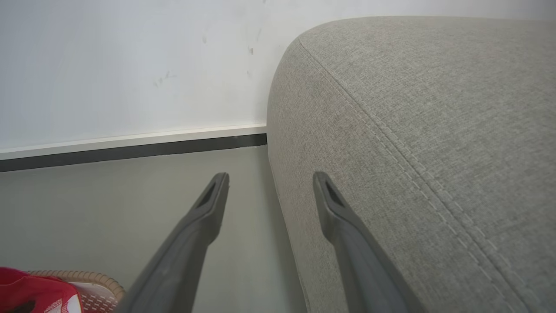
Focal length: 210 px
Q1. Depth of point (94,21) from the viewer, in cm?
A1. 34.0

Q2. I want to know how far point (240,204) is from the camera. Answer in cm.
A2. 47.1

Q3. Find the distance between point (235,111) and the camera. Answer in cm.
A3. 51.4

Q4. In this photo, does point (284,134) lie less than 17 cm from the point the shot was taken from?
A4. No

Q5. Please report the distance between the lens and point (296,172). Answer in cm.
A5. 21.9

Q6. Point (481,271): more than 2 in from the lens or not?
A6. Yes

